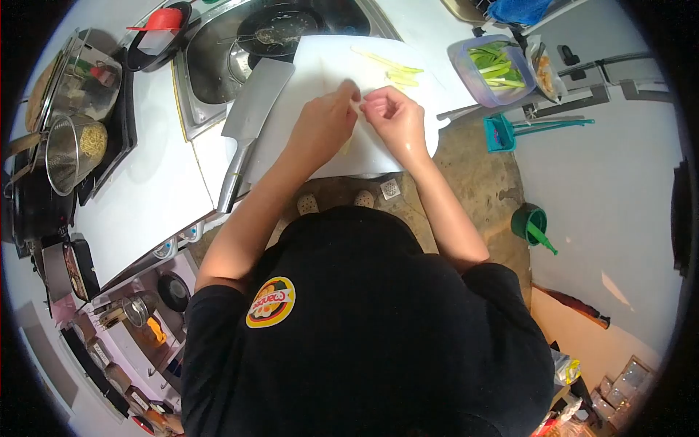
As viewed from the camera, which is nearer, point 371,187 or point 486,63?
point 486,63

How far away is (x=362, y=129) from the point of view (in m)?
0.356

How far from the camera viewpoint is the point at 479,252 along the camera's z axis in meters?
0.297

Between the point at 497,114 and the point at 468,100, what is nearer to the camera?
the point at 468,100

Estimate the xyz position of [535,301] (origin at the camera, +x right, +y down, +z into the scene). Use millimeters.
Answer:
(1794, 780, 1468)

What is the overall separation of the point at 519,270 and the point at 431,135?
184.1cm

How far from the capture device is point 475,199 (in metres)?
1.357

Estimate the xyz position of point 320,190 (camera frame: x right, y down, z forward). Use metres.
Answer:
(-0.153, -0.166, 1.276)

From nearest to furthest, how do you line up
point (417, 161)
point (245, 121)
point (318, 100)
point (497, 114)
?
point (318, 100), point (417, 161), point (245, 121), point (497, 114)

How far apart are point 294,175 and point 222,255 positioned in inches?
5.52

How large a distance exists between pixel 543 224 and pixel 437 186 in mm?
1713

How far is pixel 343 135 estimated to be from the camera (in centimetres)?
26.8

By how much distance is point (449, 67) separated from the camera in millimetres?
351

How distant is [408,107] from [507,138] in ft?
4.836

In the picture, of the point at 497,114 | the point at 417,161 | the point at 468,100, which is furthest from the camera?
the point at 497,114

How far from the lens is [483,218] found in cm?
138.3

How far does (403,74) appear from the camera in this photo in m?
0.338

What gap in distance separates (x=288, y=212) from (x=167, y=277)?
1000mm

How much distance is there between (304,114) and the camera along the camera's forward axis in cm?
25.6

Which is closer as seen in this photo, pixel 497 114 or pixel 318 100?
pixel 318 100

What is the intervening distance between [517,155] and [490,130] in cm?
30.1

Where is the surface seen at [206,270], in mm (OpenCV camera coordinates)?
(-188, 69, 254)

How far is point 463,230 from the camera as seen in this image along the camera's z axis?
0.978ft
